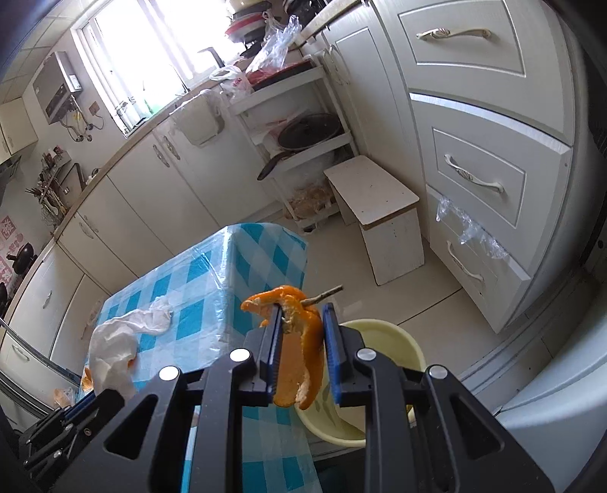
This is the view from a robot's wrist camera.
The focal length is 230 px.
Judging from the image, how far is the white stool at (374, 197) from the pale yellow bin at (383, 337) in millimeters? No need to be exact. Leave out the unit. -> 368
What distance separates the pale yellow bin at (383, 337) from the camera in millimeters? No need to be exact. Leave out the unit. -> 378
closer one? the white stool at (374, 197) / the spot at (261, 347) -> spot at (261, 347)
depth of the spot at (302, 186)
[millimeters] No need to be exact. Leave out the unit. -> 923
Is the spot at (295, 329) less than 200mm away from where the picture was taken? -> yes
